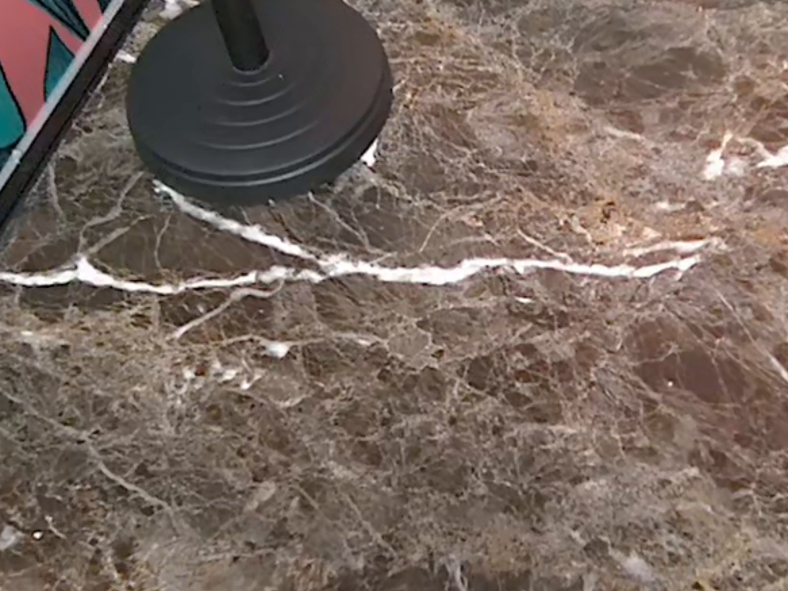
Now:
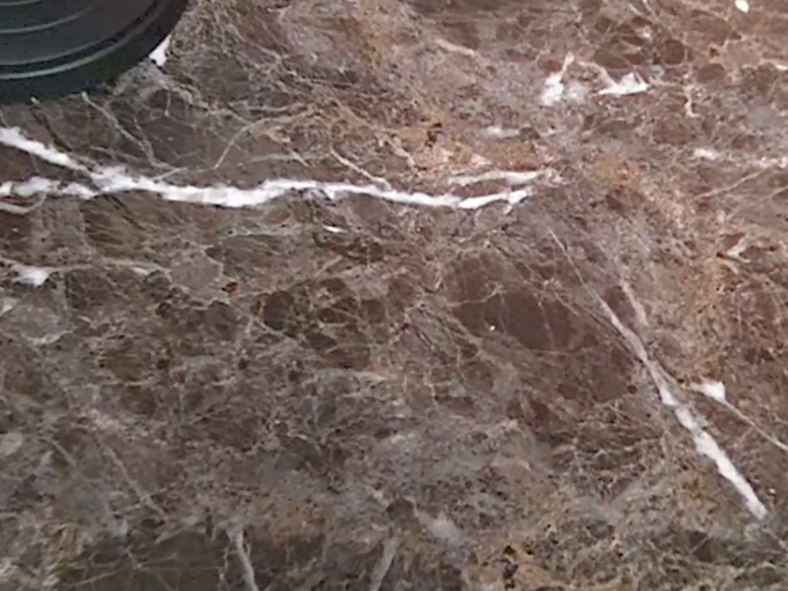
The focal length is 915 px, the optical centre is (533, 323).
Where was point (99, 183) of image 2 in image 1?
[325, 268]
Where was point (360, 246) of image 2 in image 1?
[548, 314]
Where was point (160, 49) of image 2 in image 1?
[369, 152]
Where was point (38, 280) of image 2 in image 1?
[281, 353]
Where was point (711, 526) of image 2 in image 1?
out of view
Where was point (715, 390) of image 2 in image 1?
out of view
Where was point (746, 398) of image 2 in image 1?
out of view
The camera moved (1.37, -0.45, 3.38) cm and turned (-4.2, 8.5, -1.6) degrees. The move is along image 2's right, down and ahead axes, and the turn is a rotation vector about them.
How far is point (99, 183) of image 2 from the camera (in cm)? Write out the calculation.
Match in image 1: (325, 268)
Lens distortion: small, but non-square pixels can throw off triangulation
Estimated depth: about 31.0 cm
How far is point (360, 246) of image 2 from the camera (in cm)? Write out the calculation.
Match in image 1: (548, 314)
Lens distortion: small
With the camera's turn undone = (548, 314) rotated by (4.2, -8.5, 1.6) degrees = (413, 245)
Parallax in x = 413 - 360 = 53 px
Pixels from centre = 413 - 533 = -120 px
Depth = (focal length * move right - pixels from centre * move ahead) / parallax = (915 * 1.37 - (-120) * 3.38) / 53 = (1253.55 - (-405.6)) / 53 = 1659.15 / 53 = 31.3 cm
